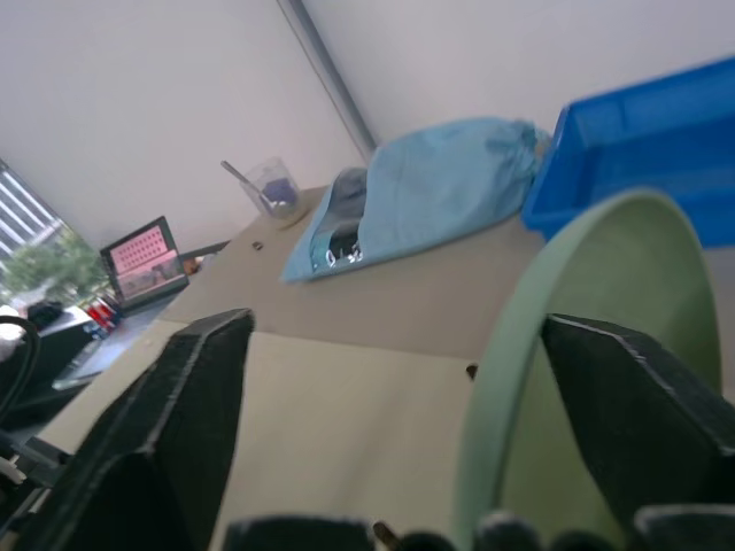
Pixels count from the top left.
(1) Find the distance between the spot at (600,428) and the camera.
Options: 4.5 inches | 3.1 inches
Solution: 3.1 inches
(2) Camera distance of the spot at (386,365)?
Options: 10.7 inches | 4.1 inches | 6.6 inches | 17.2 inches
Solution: 17.2 inches
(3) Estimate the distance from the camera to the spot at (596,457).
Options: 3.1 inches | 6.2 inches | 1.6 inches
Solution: 3.1 inches
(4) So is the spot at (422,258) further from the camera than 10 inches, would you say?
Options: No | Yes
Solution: Yes
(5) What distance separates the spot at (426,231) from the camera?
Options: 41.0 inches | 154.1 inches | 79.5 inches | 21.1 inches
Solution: 21.1 inches
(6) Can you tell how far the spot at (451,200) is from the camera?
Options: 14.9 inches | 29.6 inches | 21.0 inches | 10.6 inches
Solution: 21.0 inches
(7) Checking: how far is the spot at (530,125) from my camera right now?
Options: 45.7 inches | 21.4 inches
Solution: 21.4 inches
